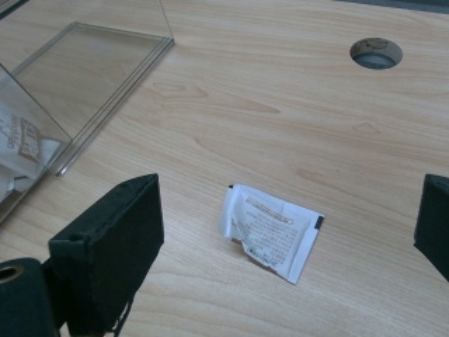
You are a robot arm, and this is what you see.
the small white sachet, width
Report lengths in inches. Answer in JSON.
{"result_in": 2.4}
For my depth test, please say which of the small white sachet and the wooden table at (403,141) is the farther object. Answer in JSON.
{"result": "wooden table"}
